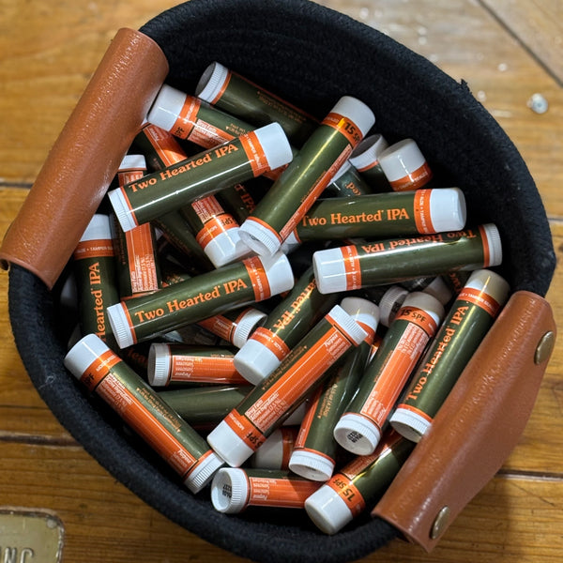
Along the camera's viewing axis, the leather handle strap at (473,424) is 40.9 cm out.
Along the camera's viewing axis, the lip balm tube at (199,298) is 44.9 cm out.
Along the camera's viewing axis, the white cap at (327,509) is 42.8 cm out.
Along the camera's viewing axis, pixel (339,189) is 47.5 cm out.
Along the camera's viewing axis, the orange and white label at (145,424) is 43.8 cm out.
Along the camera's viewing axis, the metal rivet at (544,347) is 42.1 cm out.
